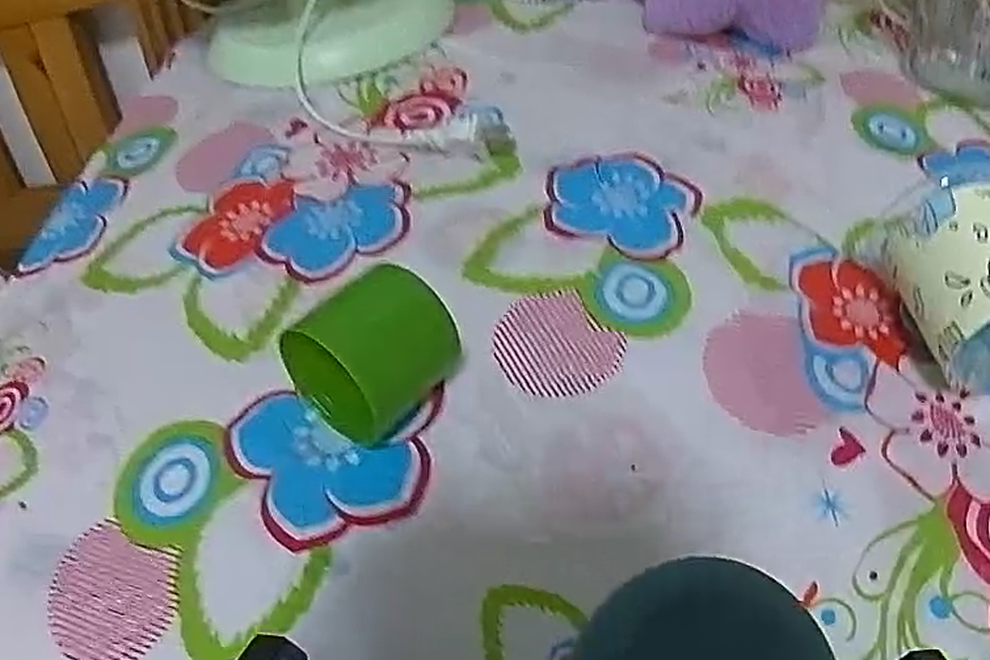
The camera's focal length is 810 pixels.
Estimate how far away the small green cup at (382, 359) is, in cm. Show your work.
Physical size ≈ 4.9 cm
Opposite edges: (326, 300), (421, 400)
Size in the image = √((421 - 326)² + (400 - 300)²) = 138 px
Distance from the camera = focal length × physical size / size in the image = 810 × 4.9 / 138 = 28.8 cm
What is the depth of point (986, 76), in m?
0.439
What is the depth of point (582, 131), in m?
0.417
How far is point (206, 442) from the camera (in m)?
0.291
